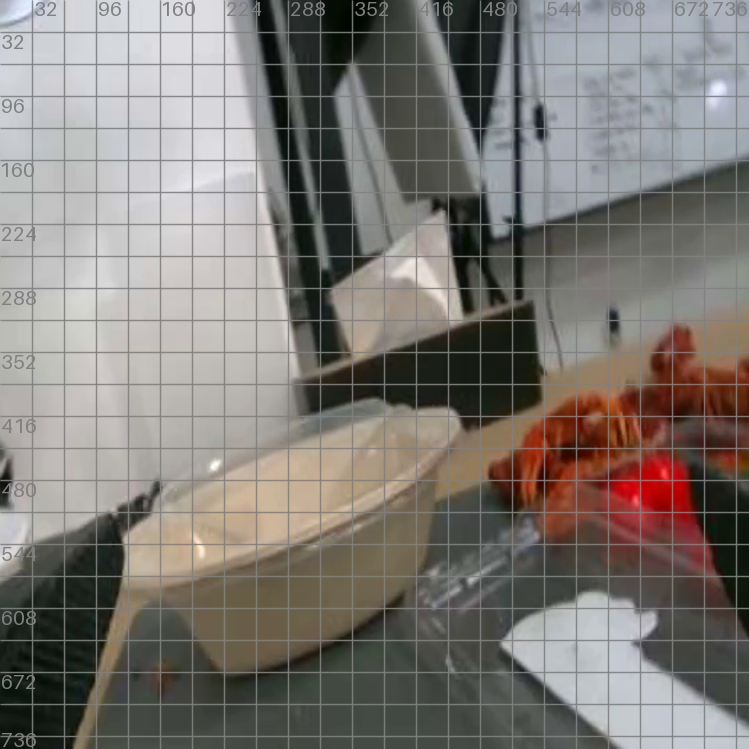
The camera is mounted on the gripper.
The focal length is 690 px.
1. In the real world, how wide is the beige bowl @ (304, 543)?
I'd estimate 150 millimeters.
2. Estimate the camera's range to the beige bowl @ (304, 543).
That's 319 millimeters.
